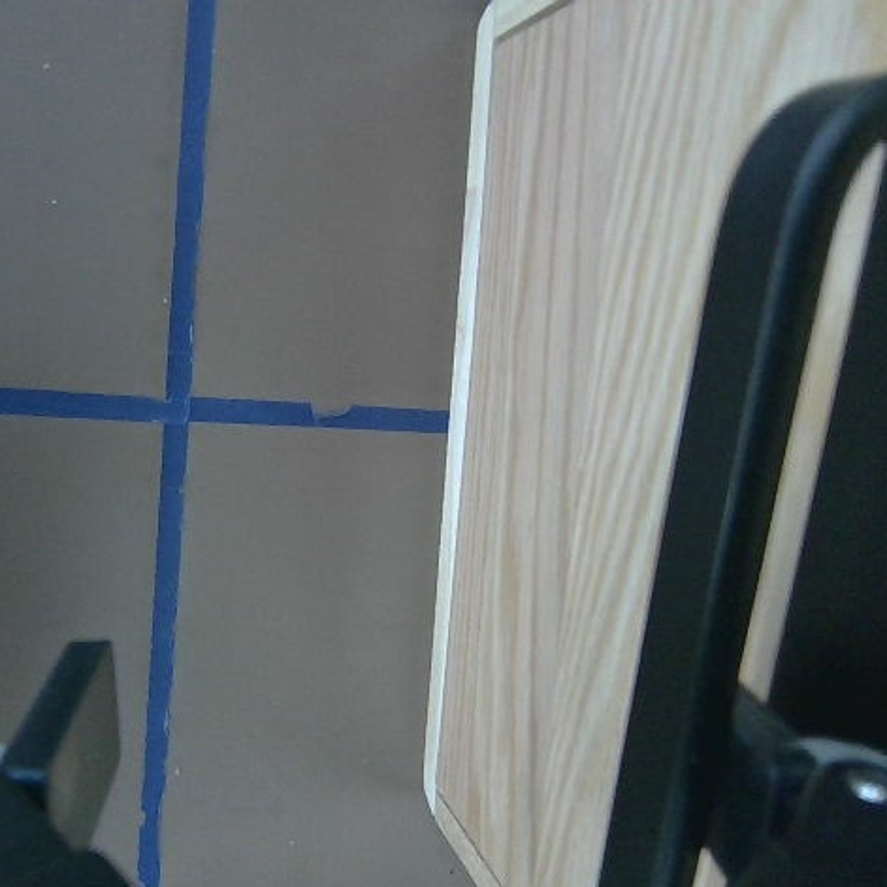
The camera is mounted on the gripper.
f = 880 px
Question: How big is the sideways gap from the hand to the handle at pixel (x=712, y=565), and which way (centimetres)? Digits only. Positive means right.
Answer: 3.9

Question: What's the distance from my viewpoint to the handle at pixel (x=712, y=565) (centimetres)? Digits only.
Answer: 11.0

